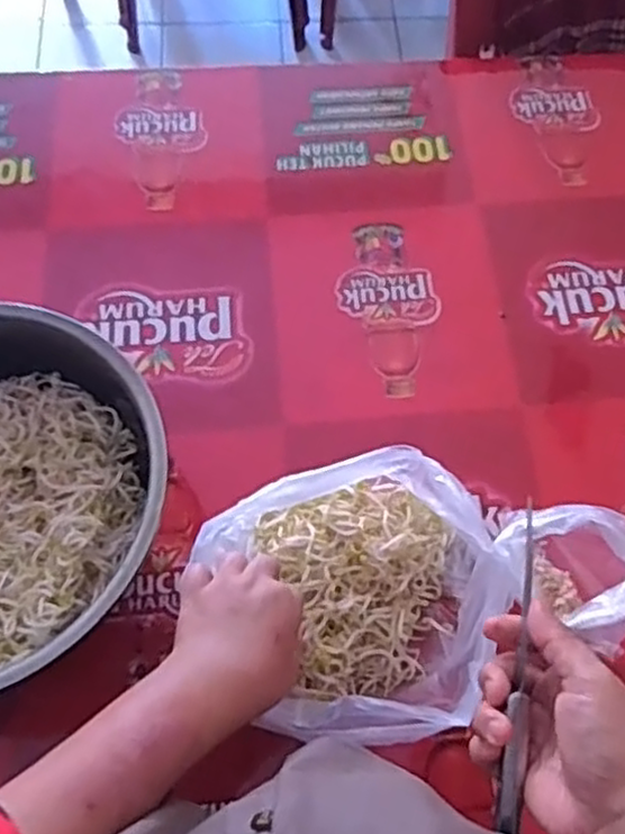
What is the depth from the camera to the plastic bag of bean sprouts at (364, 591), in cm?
57.1
